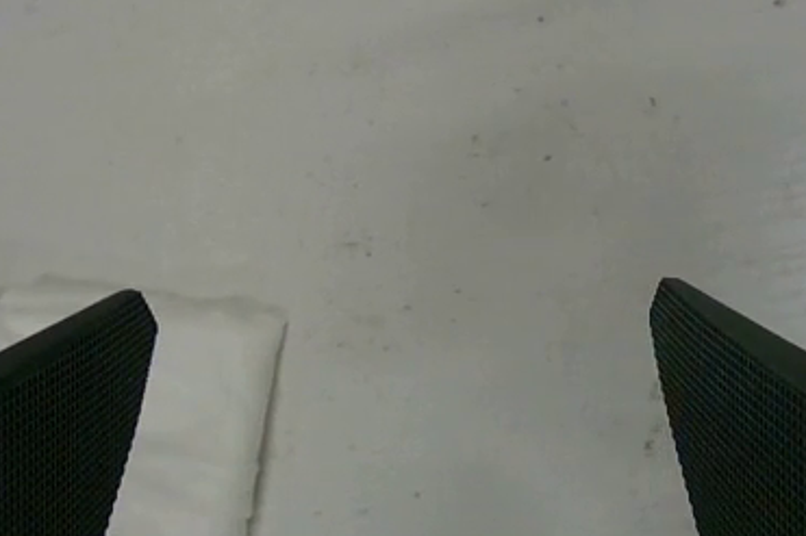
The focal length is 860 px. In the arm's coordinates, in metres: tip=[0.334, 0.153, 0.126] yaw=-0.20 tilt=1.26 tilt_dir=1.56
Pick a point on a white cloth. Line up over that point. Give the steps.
White cloth: at (179, 521)
Spot straight below the gripper: (616, 371)
Gap right in the picture ~ -0.163 m
Gap up in the picture ~ -0.040 m
Picture right, in the arm's axes = (cos(yaw), sin(yaw)) = (cos(-0.20), sin(-0.20)) = (0.980, -0.199)
Picture up, in the arm's axes = (-sin(yaw), cos(yaw)) = (0.199, 0.980)
Move = gap right * picture right + gap up * picture up = -0.163 * (0.980, -0.199) + (-0.040) * (0.199, 0.980) = (-0.168, -0.007) m
New position = tip + move = (0.334, 0.153) + (-0.168, -0.007) = (0.166, 0.146) m
Length of the move = sqrt((-0.168)**2 + (-0.007)**2) = 0.168 m
Already lined up (within 0.02 m)? 0.168 >= 0.02, so no
